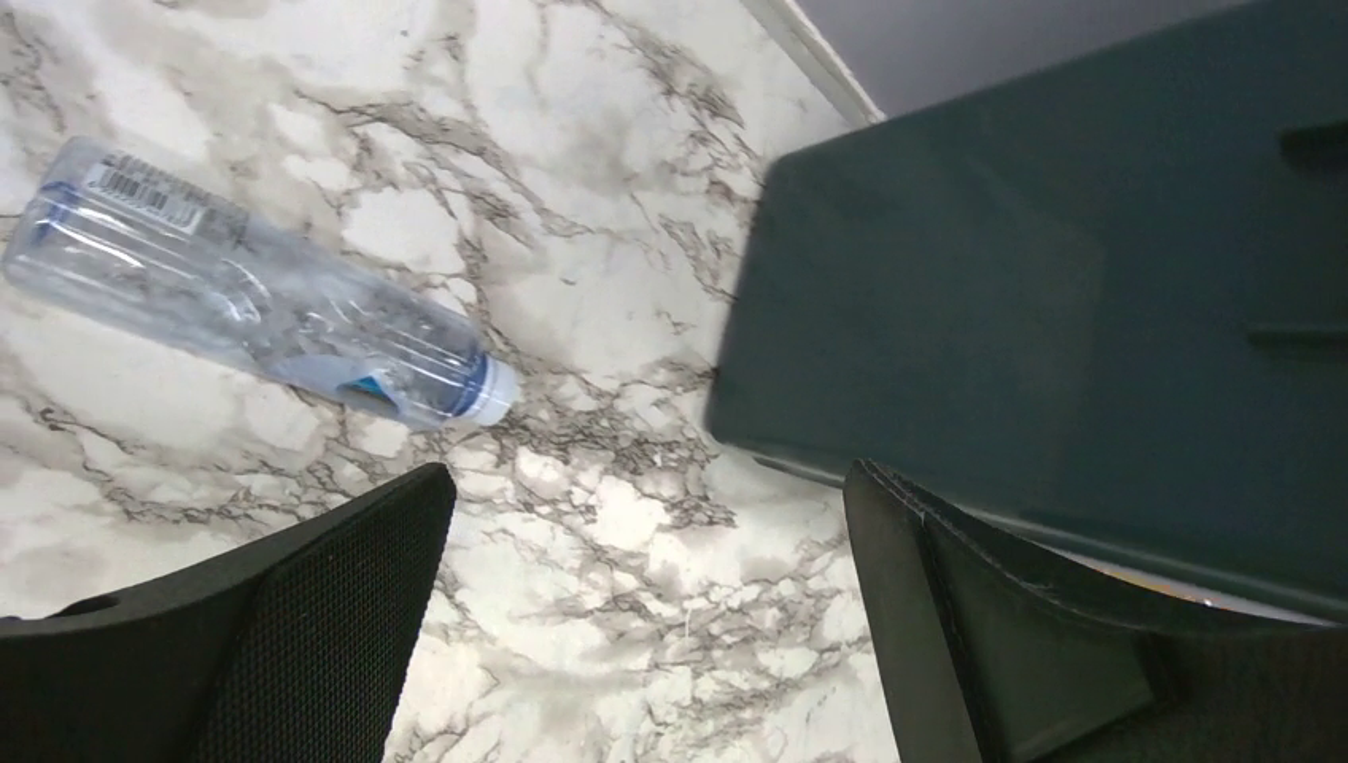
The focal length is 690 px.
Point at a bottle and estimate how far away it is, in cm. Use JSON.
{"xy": [137, 250], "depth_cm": 25.7}
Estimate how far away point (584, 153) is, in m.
0.39
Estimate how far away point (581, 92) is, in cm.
38.5
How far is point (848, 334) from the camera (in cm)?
38.7
